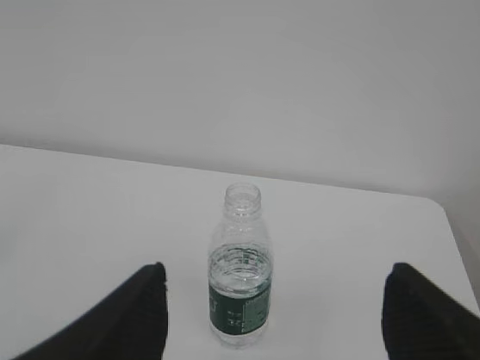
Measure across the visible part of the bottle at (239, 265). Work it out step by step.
Physical span ~ 5.7 cm
Opposite edges: (208, 265), (272, 265)
Apparent span = 272 - 208 = 64 px
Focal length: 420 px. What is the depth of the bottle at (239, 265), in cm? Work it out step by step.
Depth = focal length * physical span / apparent span = 420 * 5.7 / 64 = 37.4 cm
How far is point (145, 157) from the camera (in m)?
0.68
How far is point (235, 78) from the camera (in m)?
0.58
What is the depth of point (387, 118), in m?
0.59
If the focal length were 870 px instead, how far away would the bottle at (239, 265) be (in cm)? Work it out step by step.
Depth = focal length * physical span / apparent span = 870 * 5.7 / 64 = 77.5 cm
